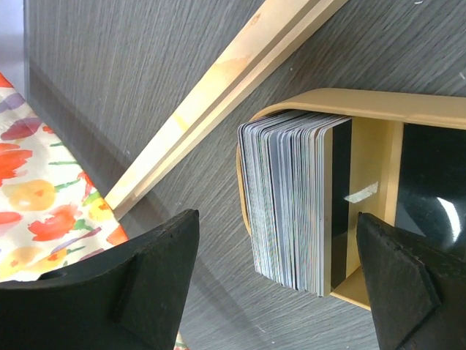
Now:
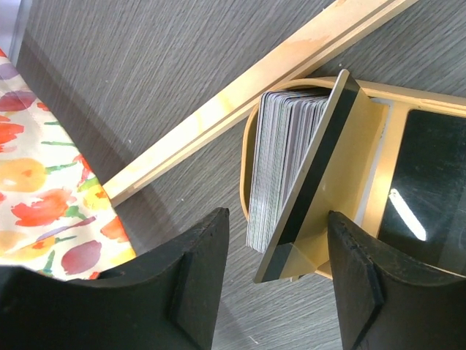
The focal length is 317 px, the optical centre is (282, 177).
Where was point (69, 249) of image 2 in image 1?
[79, 258]
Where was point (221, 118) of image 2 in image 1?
[181, 135]
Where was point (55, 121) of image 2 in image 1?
[59, 142]
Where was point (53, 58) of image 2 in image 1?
[55, 81]
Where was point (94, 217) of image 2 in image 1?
[100, 228]
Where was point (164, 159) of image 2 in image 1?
[144, 174]
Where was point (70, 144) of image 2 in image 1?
[73, 162]
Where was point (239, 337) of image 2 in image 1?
[248, 326]
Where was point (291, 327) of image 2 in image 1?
[290, 318]
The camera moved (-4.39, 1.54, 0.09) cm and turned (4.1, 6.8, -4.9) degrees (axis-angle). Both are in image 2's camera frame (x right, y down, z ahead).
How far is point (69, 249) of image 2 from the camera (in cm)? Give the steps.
Same point in image 1: (79, 258)
Lens distortion: small
With the camera's turn undone = (79, 258) rotated by (-4.1, -6.8, 4.9) degrees = (8, 270)
Parallax in x = 8 − 69 = -61 px
Pixels from centre = 8 − 282 = -274 px
Depth = (focal length × move right − pixels from centre × move ahead) / parallax = (317 × (-4.39) − (-274) × 0.09) / (-61) = (-1391.63 − (-24.66)) / (-61) = -1366.97 / (-61) = 22.4 cm
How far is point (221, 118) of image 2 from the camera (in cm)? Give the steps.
Same point in image 1: (181, 135)
Lens distortion: small
With the camera's turn undone = (181, 135) rotated by (-4.1, -6.8, 4.9) degrees = (142, 146)
Parallax in x = 142 − 221 = -79 px
Pixels from centre = 142 − 282 = -140 px
Depth = (focal length × move right − pixels from centre × move ahead) / parallax = (317 × (-4.39) − (-140) × 0.09) / (-79) = (-1391.63 − (-12.6)) / (-79) = -1379.03 / (-79) = 17.5 cm
